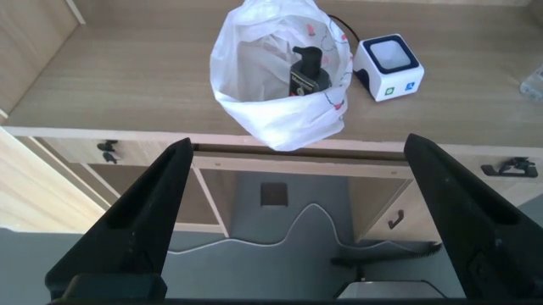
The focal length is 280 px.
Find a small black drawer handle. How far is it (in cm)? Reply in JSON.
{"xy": [393, 224], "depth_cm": 84.0}
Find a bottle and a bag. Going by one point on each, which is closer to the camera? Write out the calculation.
Bottle: at (310, 77), depth ≈ 44.1 cm
Bag: at (270, 25), depth ≈ 60.7 cm
Depths: 44.1 < 60.7
Closer: bottle
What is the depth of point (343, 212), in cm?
117.6
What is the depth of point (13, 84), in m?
0.537
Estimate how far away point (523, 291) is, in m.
0.069
